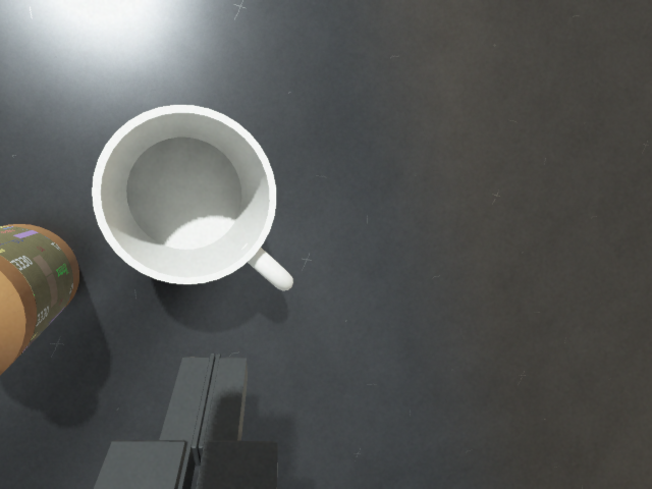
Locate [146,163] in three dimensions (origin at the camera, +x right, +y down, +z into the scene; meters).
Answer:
(-0.109, -0.049, 0.220)

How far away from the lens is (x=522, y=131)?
1.062ft

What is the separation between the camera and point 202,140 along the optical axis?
0.23 m

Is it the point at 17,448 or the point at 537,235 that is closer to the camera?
the point at 17,448

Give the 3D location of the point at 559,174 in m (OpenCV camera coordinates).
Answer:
(0.195, -0.059, 0.345)

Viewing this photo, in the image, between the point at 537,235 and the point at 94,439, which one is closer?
the point at 94,439

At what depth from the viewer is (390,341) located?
1.008 ft

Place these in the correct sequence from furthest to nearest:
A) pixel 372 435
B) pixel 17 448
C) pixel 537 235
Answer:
1. pixel 537 235
2. pixel 372 435
3. pixel 17 448

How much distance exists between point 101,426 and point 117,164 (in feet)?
0.58

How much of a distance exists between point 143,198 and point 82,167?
1.49 inches

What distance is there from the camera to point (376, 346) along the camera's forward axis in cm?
30.3

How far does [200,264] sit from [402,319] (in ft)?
0.59

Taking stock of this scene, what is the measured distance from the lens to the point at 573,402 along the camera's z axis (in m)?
0.39

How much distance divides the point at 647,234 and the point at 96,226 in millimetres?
475

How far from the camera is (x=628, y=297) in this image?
0.40m

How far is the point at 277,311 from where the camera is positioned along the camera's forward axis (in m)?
0.27

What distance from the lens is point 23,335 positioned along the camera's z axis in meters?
0.14

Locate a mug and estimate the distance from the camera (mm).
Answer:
[186, 197], 232 mm
